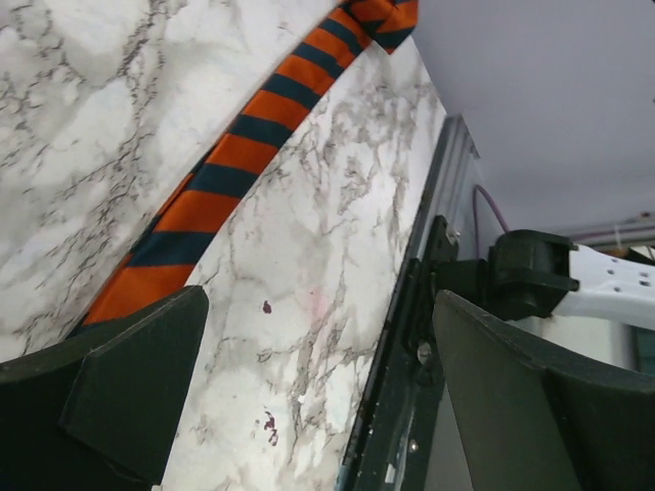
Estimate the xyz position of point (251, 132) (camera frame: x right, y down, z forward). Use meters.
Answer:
(-0.054, -0.081, 0.275)

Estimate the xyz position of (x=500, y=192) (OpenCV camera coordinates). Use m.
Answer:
(0.309, -0.104, 0.723)

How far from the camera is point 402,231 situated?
0.459 m

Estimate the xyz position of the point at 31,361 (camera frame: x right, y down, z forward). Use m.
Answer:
(-0.060, 0.022, 0.080)

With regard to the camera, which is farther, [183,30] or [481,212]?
[481,212]

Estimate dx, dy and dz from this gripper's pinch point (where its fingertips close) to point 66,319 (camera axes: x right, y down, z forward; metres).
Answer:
(-0.117, 0.014, 0.036)

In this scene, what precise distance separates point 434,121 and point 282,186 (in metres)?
0.350

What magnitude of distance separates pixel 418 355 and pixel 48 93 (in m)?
0.387

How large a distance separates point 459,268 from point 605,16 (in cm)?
35.4

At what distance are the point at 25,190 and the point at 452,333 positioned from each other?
0.626ft

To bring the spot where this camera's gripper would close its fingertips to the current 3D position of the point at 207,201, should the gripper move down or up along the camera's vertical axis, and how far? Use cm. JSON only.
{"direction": "up", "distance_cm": 4.8}

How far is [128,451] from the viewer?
96 mm

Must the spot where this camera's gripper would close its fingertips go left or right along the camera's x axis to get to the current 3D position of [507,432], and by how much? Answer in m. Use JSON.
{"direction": "right", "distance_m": 0.044}

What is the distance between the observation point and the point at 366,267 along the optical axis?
1.285 ft

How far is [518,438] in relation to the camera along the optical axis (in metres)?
0.080

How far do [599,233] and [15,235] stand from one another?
799mm

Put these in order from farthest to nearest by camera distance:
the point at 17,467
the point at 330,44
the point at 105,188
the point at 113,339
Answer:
the point at 330,44
the point at 105,188
the point at 113,339
the point at 17,467

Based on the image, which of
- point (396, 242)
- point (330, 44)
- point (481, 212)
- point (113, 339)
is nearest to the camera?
point (113, 339)

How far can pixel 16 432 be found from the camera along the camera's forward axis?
0.062 metres

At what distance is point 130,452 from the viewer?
9.7 centimetres

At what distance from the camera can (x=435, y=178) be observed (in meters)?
0.551

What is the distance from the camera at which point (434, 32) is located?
0.554m

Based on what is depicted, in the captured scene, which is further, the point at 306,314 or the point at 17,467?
the point at 306,314

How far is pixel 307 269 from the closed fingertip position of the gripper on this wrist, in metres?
0.174

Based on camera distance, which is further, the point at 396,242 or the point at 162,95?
the point at 396,242

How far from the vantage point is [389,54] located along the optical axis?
46.1cm
